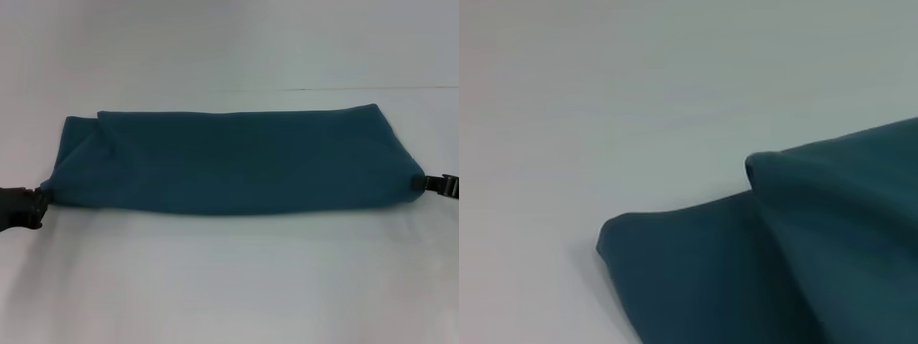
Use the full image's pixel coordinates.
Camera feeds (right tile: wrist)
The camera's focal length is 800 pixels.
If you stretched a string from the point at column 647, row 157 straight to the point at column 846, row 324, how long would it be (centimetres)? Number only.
15.3
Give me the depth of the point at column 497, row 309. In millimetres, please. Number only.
310
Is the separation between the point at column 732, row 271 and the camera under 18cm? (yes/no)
No
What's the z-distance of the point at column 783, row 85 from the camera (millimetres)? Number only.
446
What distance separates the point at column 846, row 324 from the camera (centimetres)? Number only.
27.0
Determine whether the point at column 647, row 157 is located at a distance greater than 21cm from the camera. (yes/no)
Yes
